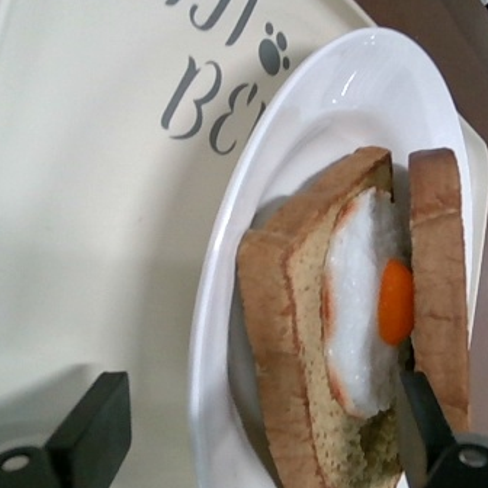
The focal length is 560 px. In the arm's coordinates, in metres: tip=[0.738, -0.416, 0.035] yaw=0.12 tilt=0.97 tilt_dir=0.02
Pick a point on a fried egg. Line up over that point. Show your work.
Fried egg: at (368, 238)
Spot straight below the gripper: (219, 375)
Offset right in the picture ≈ 0.072 m
Offset up in the picture ≈ 0.029 m
Picture right, in the arm's axes = (cos(yaw), sin(yaw)) = (cos(0.12), sin(0.12)) = (0.993, 0.120)
Picture up, in the arm's axes = (-sin(yaw), cos(yaw)) = (-0.120, 0.993)
Move = offset right × picture right + offset up × picture up = 0.072 × (0.993, 0.120) + 0.029 × (-0.120, 0.993) = (0.068, 0.037) m
Goal = tip + move = (0.738, -0.416) + (0.068, 0.037) = (0.806, -0.379) m
Distance to move = √(0.068² + 0.037²) = 0.077 m
Lined up before the move (within 0.02 m)? 0.077 ≥ 0.02, so no
